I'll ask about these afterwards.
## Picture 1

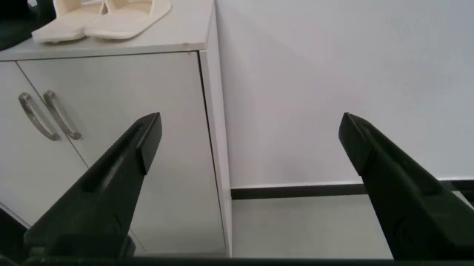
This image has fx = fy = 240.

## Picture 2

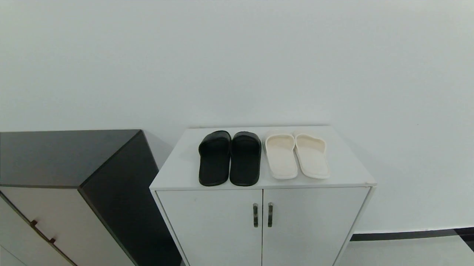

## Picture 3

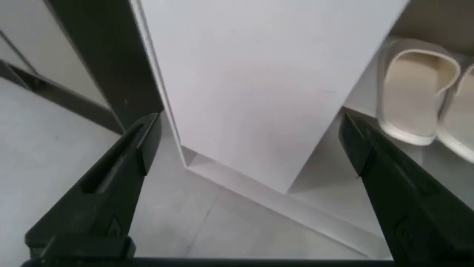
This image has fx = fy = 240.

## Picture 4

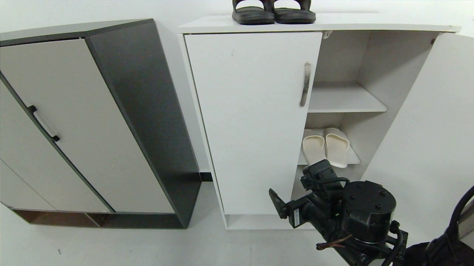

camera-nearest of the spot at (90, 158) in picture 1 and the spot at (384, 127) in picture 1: The spot at (90, 158) in picture 1.
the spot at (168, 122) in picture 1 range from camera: 48.4cm.
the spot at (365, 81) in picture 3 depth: 38.7cm.
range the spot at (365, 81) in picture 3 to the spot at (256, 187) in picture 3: 39.4cm.
